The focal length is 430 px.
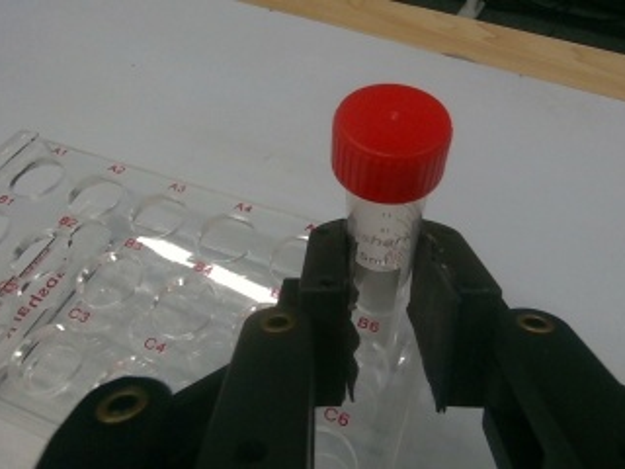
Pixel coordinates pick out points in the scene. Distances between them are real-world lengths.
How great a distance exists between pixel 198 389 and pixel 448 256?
0.162 feet

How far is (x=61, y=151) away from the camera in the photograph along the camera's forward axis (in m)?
0.154

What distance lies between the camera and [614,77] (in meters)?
0.310

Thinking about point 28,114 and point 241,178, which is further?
point 28,114

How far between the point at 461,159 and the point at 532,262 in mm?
74

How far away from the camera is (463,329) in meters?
0.071

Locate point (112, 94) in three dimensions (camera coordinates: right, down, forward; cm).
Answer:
(-13.1, -9.2, 28.7)

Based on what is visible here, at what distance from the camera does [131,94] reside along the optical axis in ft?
0.941

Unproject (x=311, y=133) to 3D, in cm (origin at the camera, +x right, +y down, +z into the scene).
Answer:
(0.0, -6.1, 25.8)

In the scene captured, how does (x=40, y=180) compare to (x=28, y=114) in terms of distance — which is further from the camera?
(x=28, y=114)

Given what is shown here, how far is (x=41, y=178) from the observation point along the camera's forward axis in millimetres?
147

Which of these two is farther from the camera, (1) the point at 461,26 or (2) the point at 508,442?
(1) the point at 461,26

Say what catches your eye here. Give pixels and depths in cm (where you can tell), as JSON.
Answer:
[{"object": "clear rack", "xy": [73, 284]}, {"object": "red-capped tube", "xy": [385, 196], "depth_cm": 6.1}]

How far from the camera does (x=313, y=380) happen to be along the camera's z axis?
58 millimetres

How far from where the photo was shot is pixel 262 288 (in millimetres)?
119

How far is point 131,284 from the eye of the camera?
12.2 cm

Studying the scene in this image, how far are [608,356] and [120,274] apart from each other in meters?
0.188

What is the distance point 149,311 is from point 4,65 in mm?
294
